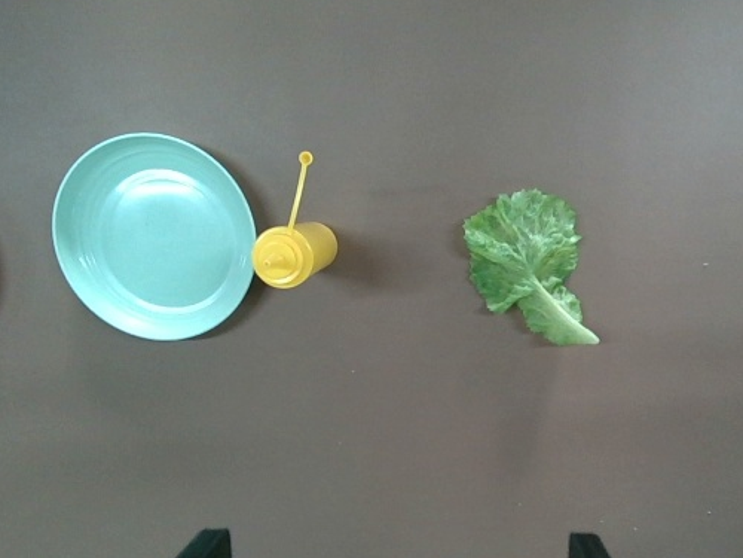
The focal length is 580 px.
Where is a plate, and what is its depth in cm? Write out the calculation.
Position in the image: (153, 226)
Endpoints: (153, 134), (153, 338)
Span in the image = 338 − 134 = 204 px
Actual span ≈ 19.8 cm
Depth = focal length × actual span / span in the image = 580 × 19.8 / 204 = 56.3 cm
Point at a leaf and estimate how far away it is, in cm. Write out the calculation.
Position in the image: (523, 238)
Endpoints: (514, 193), (538, 333)
Span in the image = √((538 − 514)² + (333 − 193)²) = 142 px
Actual span ≈ 14.0 cm
Depth = focal length × actual span / span in the image = 580 × 14.0 / 142 = 57.2 cm
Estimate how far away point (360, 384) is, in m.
0.615
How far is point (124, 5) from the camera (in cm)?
53.2
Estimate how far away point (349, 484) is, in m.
0.641
